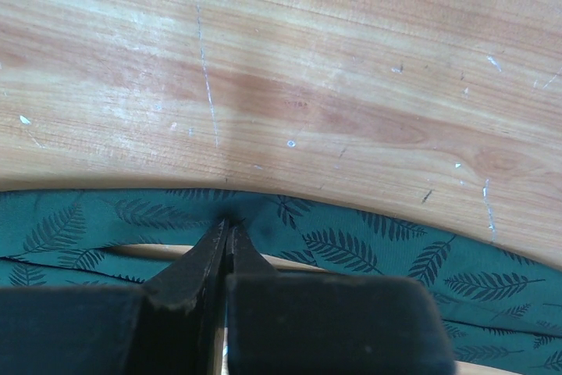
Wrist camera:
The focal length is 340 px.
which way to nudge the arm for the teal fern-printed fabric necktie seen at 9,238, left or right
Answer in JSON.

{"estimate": "left"}

